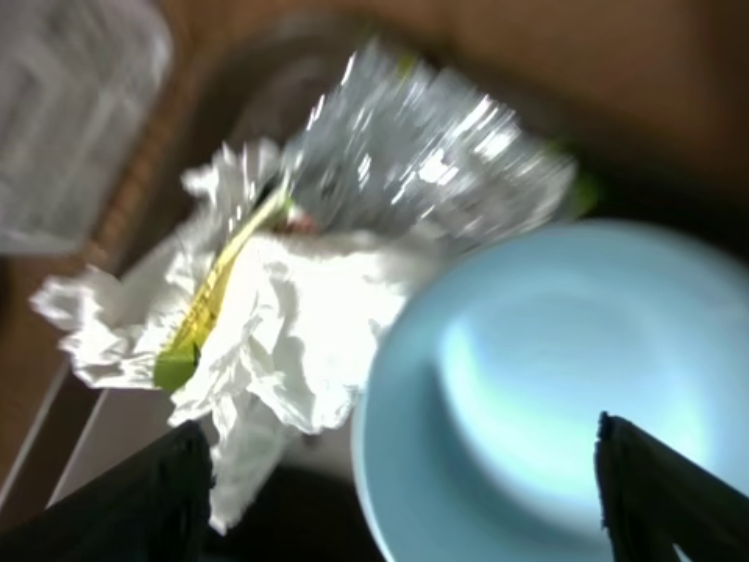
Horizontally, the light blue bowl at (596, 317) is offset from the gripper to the right.
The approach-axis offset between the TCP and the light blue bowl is 7.6 centimeters.
